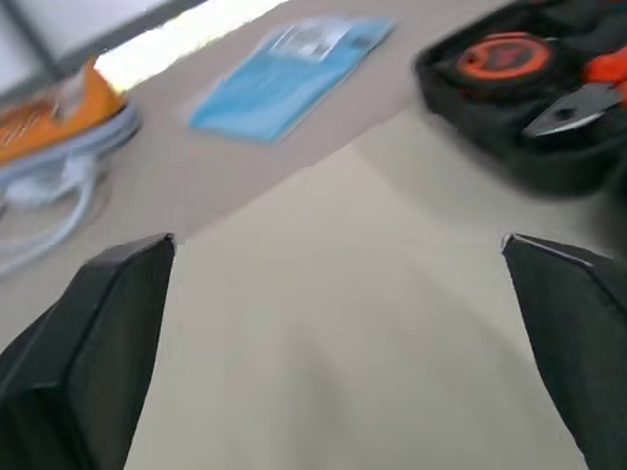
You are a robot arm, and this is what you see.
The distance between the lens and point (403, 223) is 9 in.
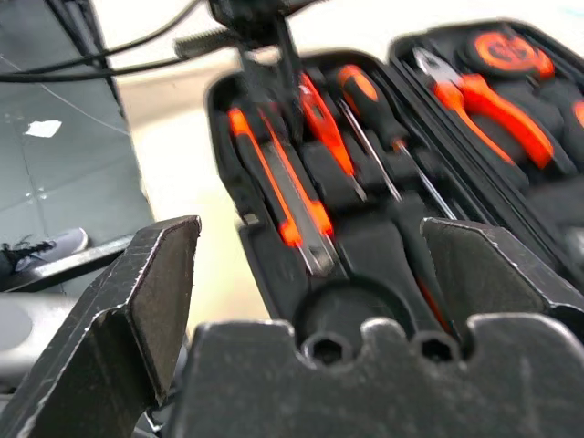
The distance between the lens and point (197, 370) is 2 in.
